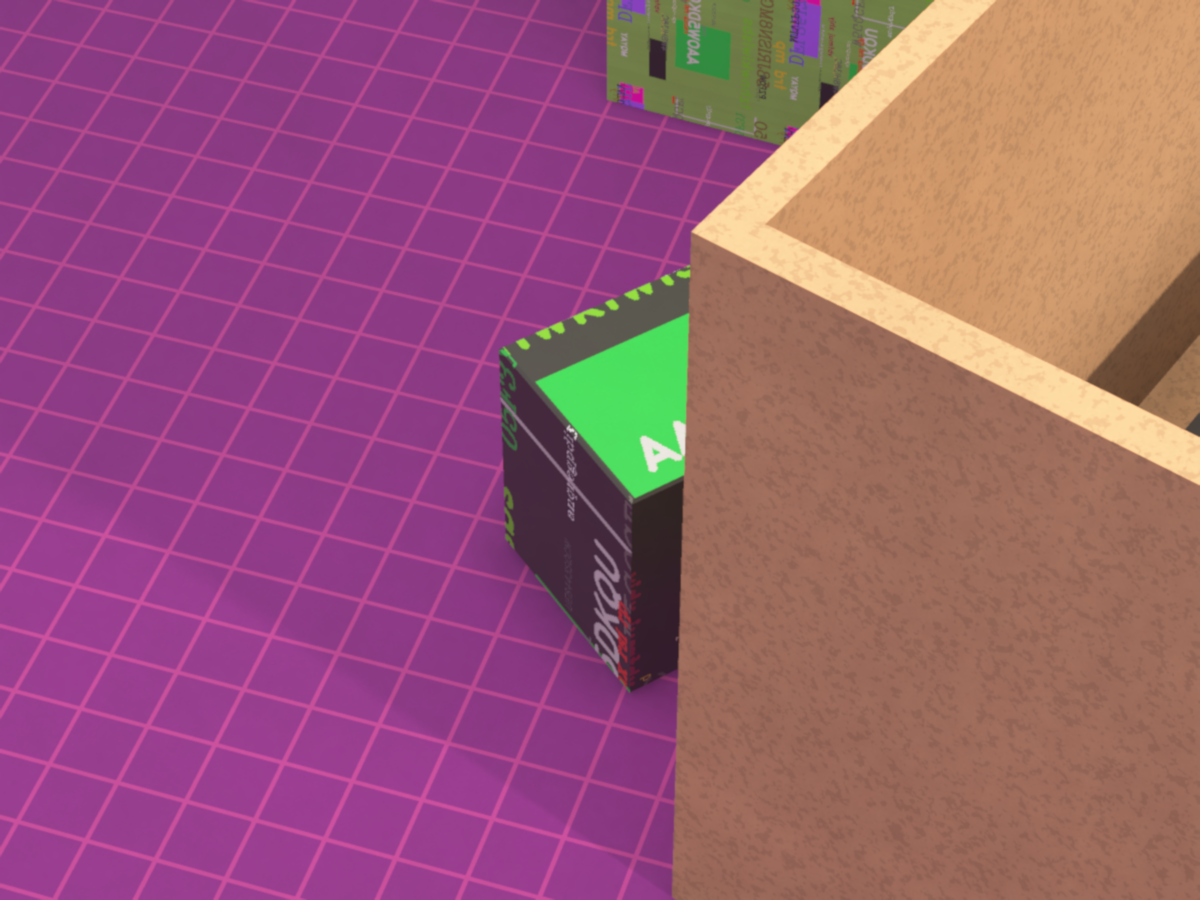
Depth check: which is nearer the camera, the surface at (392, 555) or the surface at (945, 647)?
The surface at (945, 647) is closer.
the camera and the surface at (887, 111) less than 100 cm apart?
yep
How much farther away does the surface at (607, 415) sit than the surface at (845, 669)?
Something like 11 cm.
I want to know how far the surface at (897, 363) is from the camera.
Roughly 56 cm from the viewpoint.
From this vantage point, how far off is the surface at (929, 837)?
Around 65 cm.
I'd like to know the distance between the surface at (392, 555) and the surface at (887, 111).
I get 26 cm.
